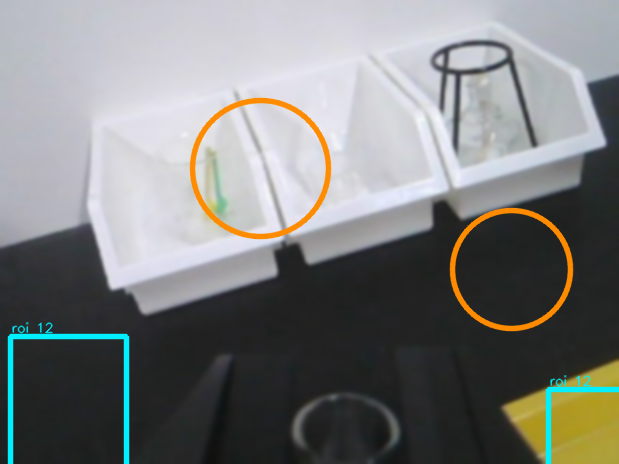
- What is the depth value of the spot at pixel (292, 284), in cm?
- That's 65.8 cm.
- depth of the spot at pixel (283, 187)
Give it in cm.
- I'd estimate 62.8 cm.
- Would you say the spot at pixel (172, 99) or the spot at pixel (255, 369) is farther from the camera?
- The spot at pixel (172, 99) is deeper.
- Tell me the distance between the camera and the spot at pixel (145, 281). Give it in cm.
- Looks like 61.7 cm.
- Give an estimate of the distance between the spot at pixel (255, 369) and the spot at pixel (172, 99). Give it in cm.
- It comes to 70.0 cm.
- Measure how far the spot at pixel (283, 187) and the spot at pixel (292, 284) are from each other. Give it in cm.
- It comes to 9.5 cm.
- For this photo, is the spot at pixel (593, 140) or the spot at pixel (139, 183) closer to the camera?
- Going with the spot at pixel (593, 140).
